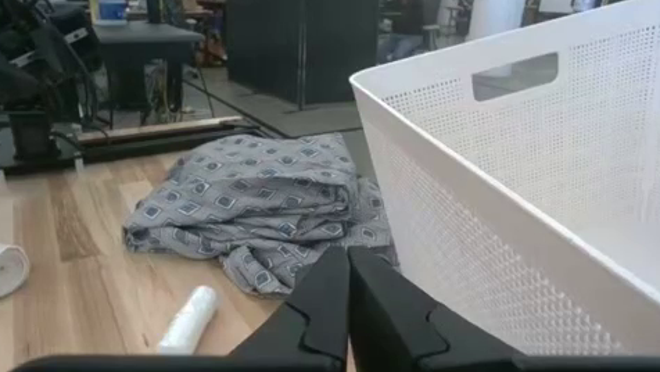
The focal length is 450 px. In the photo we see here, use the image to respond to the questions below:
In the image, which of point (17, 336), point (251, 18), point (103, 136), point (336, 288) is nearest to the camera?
point (336, 288)

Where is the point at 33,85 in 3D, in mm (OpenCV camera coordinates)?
(-332, -113, 482)

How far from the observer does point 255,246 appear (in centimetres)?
45.1

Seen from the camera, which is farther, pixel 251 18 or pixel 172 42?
pixel 251 18

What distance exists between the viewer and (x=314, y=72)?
4.107 meters

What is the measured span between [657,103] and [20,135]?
771 millimetres

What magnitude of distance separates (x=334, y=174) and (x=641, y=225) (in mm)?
277

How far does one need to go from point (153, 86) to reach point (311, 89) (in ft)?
8.646

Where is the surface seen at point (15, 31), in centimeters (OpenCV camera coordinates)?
(-37.0, -18.2, 50.3)

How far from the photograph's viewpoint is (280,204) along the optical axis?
465 mm

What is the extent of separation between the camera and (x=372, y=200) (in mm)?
491

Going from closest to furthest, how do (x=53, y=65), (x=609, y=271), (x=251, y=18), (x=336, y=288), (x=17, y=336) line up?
(x=336, y=288) → (x=609, y=271) → (x=17, y=336) → (x=53, y=65) → (x=251, y=18)

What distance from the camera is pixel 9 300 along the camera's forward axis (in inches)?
15.45

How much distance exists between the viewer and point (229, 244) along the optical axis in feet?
1.511

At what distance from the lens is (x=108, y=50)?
1189 mm

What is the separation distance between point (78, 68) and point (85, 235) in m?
0.218

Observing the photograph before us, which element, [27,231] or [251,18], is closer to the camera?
[27,231]

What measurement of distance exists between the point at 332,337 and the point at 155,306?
385 mm

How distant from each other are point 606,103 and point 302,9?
3802mm

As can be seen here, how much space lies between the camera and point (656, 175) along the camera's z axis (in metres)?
0.380

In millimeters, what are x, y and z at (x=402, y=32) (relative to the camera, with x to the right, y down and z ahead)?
(713, -1517, 4504)

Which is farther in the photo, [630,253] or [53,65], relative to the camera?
[53,65]

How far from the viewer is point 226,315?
0.398 metres
